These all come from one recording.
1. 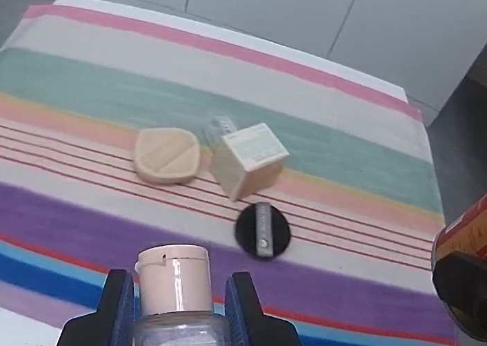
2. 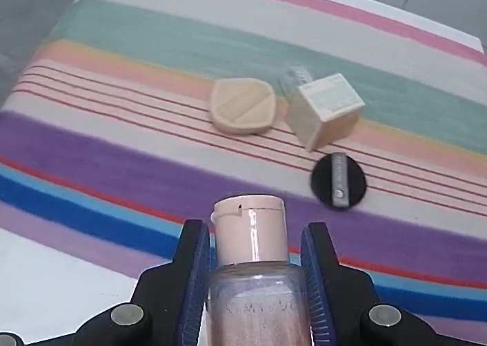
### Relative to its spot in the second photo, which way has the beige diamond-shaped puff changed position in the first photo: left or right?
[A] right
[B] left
B

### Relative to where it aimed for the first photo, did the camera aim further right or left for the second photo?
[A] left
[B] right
A

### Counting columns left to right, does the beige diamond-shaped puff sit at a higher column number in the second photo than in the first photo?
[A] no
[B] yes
B

